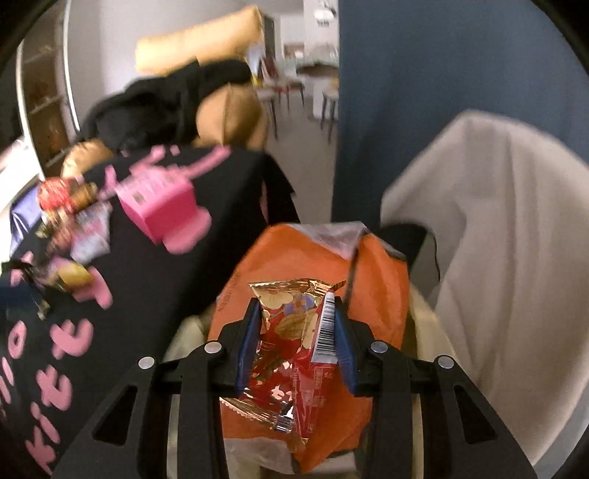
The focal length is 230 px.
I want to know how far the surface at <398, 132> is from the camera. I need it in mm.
247mm
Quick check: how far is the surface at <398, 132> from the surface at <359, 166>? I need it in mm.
77mm
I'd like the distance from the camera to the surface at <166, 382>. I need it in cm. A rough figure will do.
6cm
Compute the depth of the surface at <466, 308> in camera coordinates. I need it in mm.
136mm
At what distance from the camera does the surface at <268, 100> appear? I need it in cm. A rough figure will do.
171cm
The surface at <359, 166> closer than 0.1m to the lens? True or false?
False
